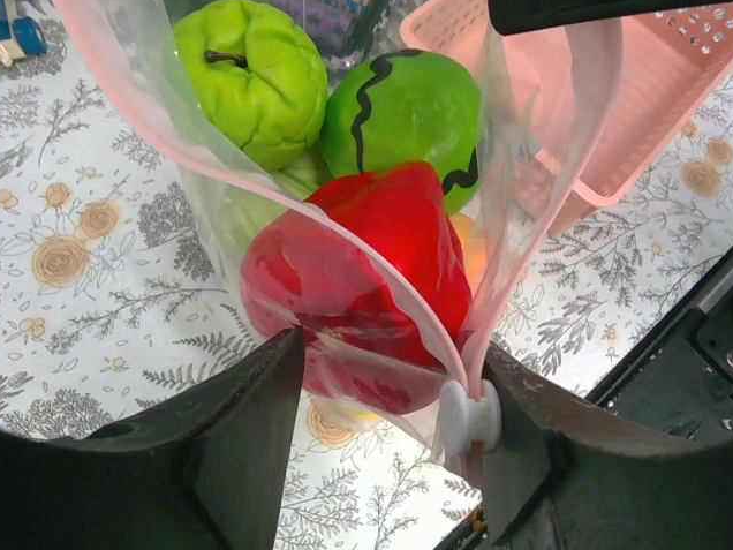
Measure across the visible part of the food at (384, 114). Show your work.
True size ~ 6.6 cm
Edge pixels: (330, 96), (475, 144)
Apparent size = sqrt((475 - 330)**2 + (144 - 96)**2) = 153 px
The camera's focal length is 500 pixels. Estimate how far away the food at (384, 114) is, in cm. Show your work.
Distance from the camera = focal length * true size / apparent size = 500 * 6.6 / 153 = 21.6 cm
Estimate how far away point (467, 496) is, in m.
0.357
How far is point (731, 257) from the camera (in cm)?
44.7
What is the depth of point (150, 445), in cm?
6.2
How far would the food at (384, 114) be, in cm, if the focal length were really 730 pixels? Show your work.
Distance from the camera = focal length * true size / apparent size = 730 * 6.6 / 153 = 31.5 cm
